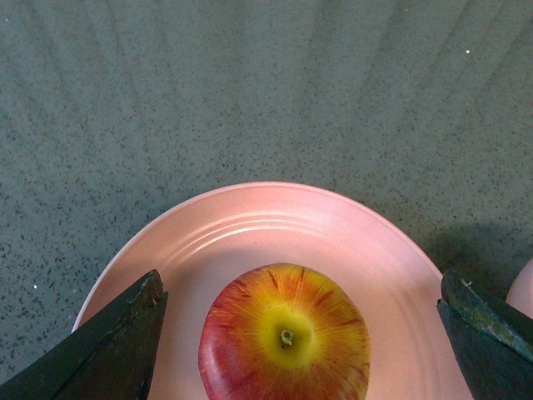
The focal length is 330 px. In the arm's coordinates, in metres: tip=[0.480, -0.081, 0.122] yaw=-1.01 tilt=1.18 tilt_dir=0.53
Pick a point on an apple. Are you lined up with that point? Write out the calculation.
Apple: at (284, 343)
Going straight down, the gripper lands at: (281, 310)
Error right in the image ~ 0.001 m
Error up in the image ~ -0.011 m
Image right, in the arm's axes = (cos(yaw), sin(yaw)) = (cos(-1.01), sin(-1.01)) = (0.532, -0.847)
Image up, in the arm's axes = (-sin(yaw), cos(yaw)) = (0.847, 0.532)
Move = error right * image right + error up * image up = 0.001 * (0.532, -0.847) + (-0.011) * (0.847, 0.532) = (-0.009, -0.007) m
New position = tip + move = (0.480, -0.081) + (-0.009, -0.007) = (0.471, -0.088) m
Length of the move = sqrt((-0.009)**2 + (-0.007)**2) = 0.011 m
Lined up (within 0.02 m)? 0.011 < 0.02, so yes
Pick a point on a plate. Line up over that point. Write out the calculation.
Plate: at (250, 226)
Going straight down, the gripper lands at: (281, 310)
Error right in the image ~ -0.011 m
Error up in the image ~ 0.074 m
Image right, in the arm's axes = (cos(yaw), sin(yaw)) = (cos(-1.01), sin(-1.01)) = (0.532, -0.847)
Image up, in the arm's axes = (-sin(yaw), cos(yaw)) = (0.847, 0.532)
Move = error right * image right + error up * image up = -0.011 * (0.532, -0.847) + 0.074 * (0.847, 0.532) = (0.057, 0.049) m
New position = tip + move = (0.480, -0.081) + (0.057, 0.049) = (0.537, -0.032) m
Length of the move = sqrt(0.057**2 + 0.049**2) = 0.075 m
Lined up before the move (within 0.02 m)? 0.075 >= 0.02, so no
